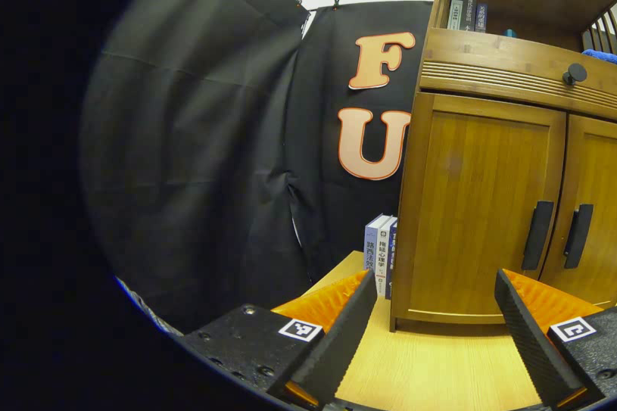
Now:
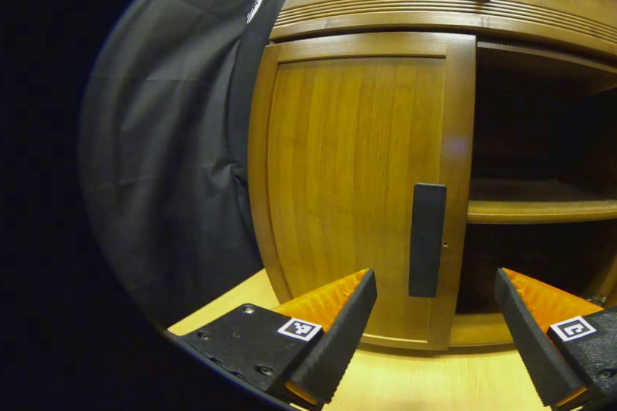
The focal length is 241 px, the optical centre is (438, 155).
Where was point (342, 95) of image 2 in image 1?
[488, 144]
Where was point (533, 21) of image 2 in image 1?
[596, 103]
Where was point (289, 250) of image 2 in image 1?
[425, 250]
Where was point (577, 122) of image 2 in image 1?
hidden
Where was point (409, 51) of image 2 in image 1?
[529, 120]
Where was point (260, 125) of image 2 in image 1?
[417, 156]
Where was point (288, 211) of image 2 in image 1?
[434, 220]
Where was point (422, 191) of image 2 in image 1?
[541, 205]
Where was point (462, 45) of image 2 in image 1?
[559, 118]
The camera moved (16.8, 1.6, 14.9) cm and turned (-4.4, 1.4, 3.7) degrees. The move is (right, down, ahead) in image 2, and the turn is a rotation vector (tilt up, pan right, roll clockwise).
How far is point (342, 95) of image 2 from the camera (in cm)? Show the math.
Match in image 1: (488, 144)
Lens distortion: too large to triangulate
Depth ~ 23.0 cm
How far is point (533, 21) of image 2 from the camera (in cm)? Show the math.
Match in image 1: (596, 103)
Lens distortion: too large to triangulate
Depth ~ 22.2 cm
